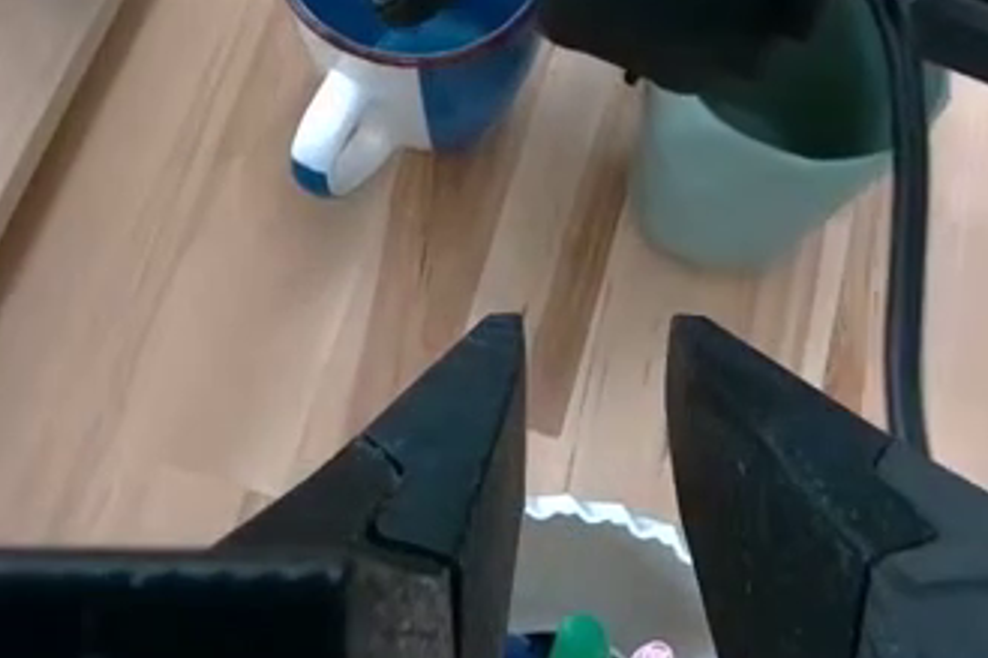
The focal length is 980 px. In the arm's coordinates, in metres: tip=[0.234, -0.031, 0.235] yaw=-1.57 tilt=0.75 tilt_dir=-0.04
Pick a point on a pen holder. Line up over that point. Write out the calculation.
Pen holder: pixel (605, 563)
Where the gripper would land: (524, 525)
Gap right in the picture ≈ 0.014 m
Gap up in the picture ≈ -0.017 m
Picture right, in the arm's axes = (cos(yaw), sin(yaw)) = (cos(-1.57), sin(-1.57)) = (0.001, -1.000)
Picture up, in the arm's axes = (-sin(yaw), cos(yaw)) = (1.000, 0.001)
Move = gap right × picture right + gap up × picture up = 0.014 × (0.001, -1.000) + (-0.017) × (1.000, 0.001) = (-0.017, -0.014) m
Target = tip + move = (0.234, -0.031) + (-0.017, -0.014) = (0.217, -0.045) m
Distance to move = √((-0.017)² + (-0.014)²) = 0.022 m
Lined up before the move (within 0.02 m)? 0.022 ≥ 0.02, so no
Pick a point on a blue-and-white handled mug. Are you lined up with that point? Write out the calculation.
Blue-and-white handled mug: pixel (424, 82)
Where the gripper would land: (524, 525)
Gap right in the picture ≈ -0.034 m
Gap up in the picture ≈ 0.121 m
Picture right, in the arm's axes = (cos(yaw), sin(yaw)) = (cos(-1.57), sin(-1.57)) = (0.001, -1.000)
Picture up, in the arm's axes = (-sin(yaw), cos(yaw)) = (1.000, 0.001)
Move = gap right × picture right + gap up × picture up = -0.034 × (0.001, -1.000) + 0.121 × (1.000, 0.001) = (0.121, 0.034) m
Target = tip + move = (0.234, -0.031) + (0.121, 0.034) = (0.355, 0.003) m
Distance to move = √(0.121² + 0.034²) = 0.126 m
Lined up (within 0.02 m)? 0.126 ≥ 0.02, so no
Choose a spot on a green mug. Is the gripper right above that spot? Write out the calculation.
Green mug: pixel (764, 151)
Where the gripper would land: (524, 525)
Gap right in the picture ≈ 0.063 m
Gap up in the picture ≈ 0.092 m
Picture right, in the arm's axes = (cos(yaw), sin(yaw)) = (cos(-1.57), sin(-1.57)) = (0.001, -1.000)
Picture up, in the arm's axes = (-sin(yaw), cos(yaw)) = (1.000, 0.001)
Move = gap right × picture right + gap up × picture up = 0.063 × (0.001, -1.000) + 0.092 × (1.000, 0.001) = (0.092, -0.063) m
Target = tip + move = (0.234, -0.031) + (0.092, -0.063) = (0.326, -0.094) m
Distance to move = √(0.092² + (-0.063)²) = 0.112 m
Lined up (within 0.02 m)? 0.112 ≥ 0.02, so no
